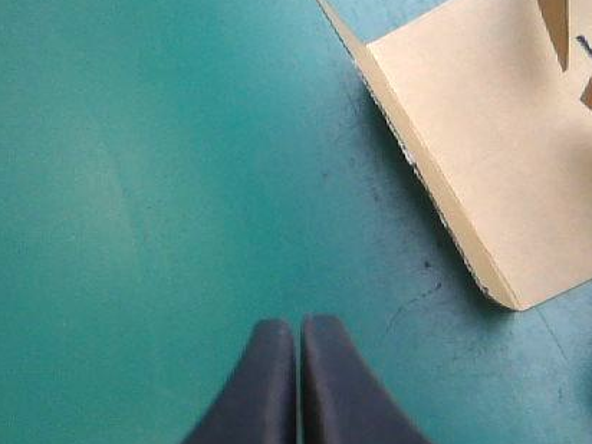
> Quick one: depth of point [112, 336]? Use mm.
The camera is 427 mm from point [112, 336].
> Along the optical axis, what's the offset from point [282, 358] to point [148, 349]? Use mm.
Point [148, 349] sits 317 mm further back.
> So how far away from us is point [546, 22] in this picture? Use mm.
400 mm or so.
> Where along the depth axis is point [200, 131], counting from the camera? Use mm.
I'd estimate 449 mm.
> How distant is point [282, 358] from point [112, 336]? Use mm.
Approximately 346 mm.
> What is the depth value of point [115, 216]? Use mm.
It's about 449 mm away.
> Quick one: depth of point [78, 371]? Use mm.
Maybe 427 mm.
> How far off is point [78, 371] from point [115, 216]? Use mm.
Somewhere around 96 mm.
